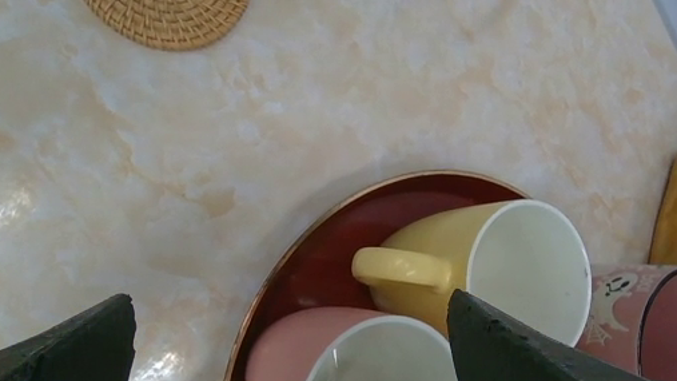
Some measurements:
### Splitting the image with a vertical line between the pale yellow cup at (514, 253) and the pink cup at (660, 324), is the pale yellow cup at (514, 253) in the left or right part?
left

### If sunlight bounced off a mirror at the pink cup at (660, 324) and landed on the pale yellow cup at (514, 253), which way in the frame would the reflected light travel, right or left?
left

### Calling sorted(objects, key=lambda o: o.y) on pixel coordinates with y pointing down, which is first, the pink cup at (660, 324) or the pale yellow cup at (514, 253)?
the pale yellow cup

